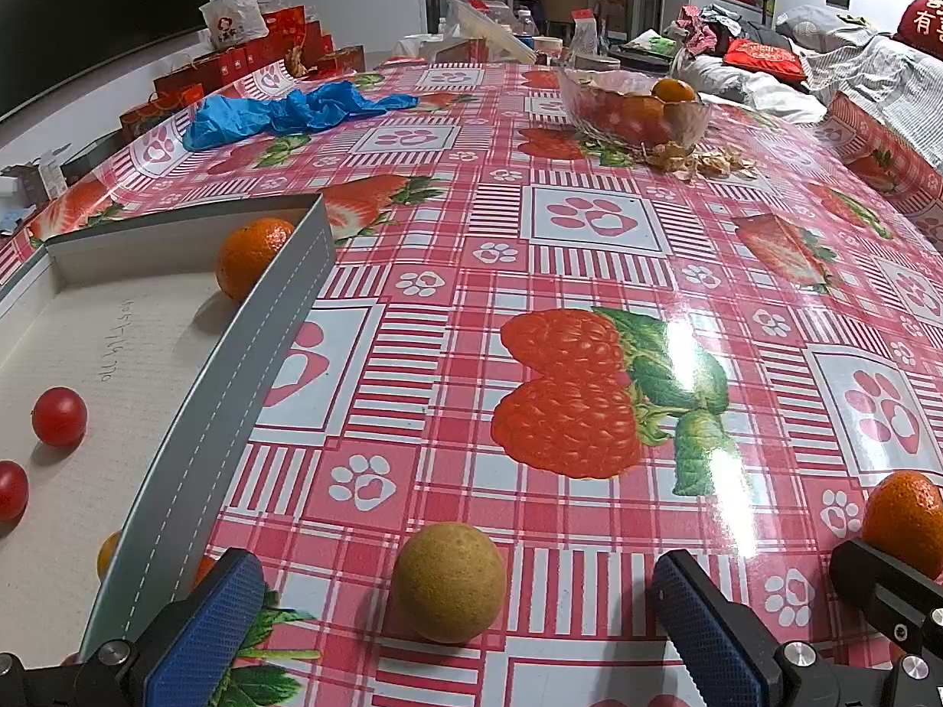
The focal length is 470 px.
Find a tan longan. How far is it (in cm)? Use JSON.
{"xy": [449, 580], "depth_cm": 9.3}
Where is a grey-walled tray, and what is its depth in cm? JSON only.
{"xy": [237, 393], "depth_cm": 13.5}
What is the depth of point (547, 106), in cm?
37.7
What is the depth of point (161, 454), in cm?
9.8
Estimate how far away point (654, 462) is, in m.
0.134
